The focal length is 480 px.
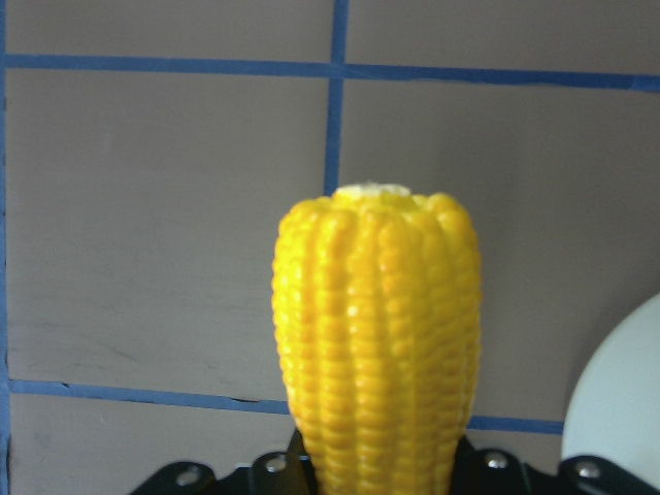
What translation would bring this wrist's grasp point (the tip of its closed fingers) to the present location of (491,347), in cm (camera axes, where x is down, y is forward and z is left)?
(1.1, 16.9, -9.7)

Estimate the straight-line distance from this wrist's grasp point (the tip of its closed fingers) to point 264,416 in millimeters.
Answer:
206

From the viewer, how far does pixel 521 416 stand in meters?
0.333

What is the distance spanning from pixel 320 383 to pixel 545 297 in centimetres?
26.2

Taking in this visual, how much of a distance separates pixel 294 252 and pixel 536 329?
0.272 m

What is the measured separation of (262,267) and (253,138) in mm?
89

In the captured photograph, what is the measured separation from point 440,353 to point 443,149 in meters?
0.235

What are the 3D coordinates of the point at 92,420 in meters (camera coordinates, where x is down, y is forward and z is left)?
(0.130, 0.355, 0.181)

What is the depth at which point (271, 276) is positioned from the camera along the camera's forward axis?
0.335m

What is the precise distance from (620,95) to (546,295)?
0.138 meters

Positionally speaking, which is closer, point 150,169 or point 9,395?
point 150,169

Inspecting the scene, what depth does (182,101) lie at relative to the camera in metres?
0.326

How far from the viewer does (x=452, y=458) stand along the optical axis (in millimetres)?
118

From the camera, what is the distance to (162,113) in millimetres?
327

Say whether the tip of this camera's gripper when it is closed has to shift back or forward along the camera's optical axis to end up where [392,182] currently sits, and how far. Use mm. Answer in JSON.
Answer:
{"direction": "forward", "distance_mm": 162}

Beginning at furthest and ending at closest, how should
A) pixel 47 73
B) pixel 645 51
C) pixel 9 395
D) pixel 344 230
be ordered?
1. pixel 9 395
2. pixel 47 73
3. pixel 645 51
4. pixel 344 230

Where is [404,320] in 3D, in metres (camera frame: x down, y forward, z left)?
(0.016, 0.101, -0.015)

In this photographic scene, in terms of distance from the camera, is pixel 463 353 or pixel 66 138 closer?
pixel 463 353

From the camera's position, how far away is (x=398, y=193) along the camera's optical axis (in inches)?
4.40

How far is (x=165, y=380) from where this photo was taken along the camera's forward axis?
1.142 ft

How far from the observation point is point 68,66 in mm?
328

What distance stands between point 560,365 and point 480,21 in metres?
0.237

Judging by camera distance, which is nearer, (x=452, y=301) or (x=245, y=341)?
(x=452, y=301)

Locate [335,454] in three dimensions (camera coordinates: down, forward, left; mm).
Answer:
(47, 109, 0)

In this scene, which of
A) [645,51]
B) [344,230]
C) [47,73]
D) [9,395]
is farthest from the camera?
[9,395]

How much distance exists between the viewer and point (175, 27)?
0.320m

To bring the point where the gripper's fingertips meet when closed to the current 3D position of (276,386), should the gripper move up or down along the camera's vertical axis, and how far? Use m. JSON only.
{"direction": "down", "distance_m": 0.042}
